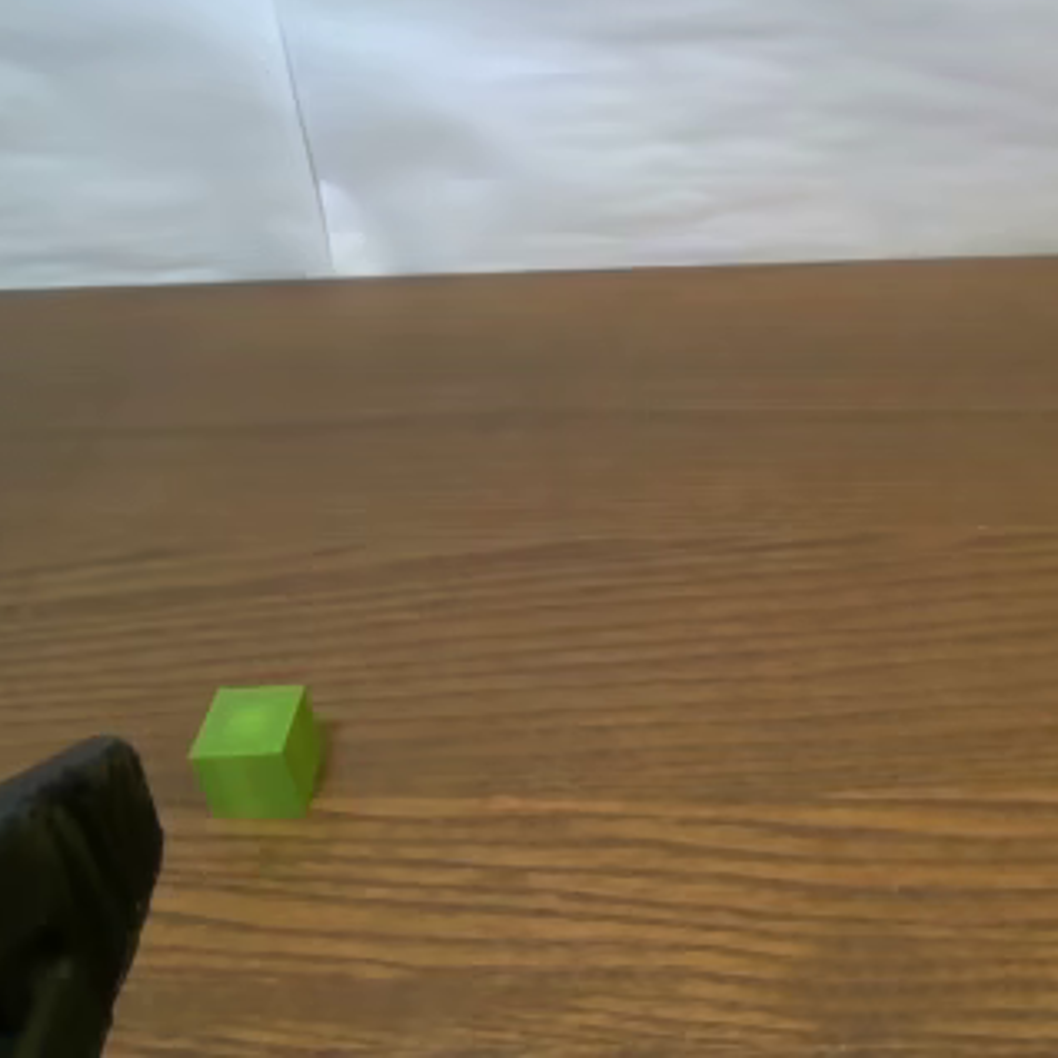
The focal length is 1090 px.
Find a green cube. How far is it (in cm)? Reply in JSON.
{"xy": [261, 740], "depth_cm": 30.9}
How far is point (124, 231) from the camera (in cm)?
64.2
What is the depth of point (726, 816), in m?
0.308
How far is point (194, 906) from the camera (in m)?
0.289
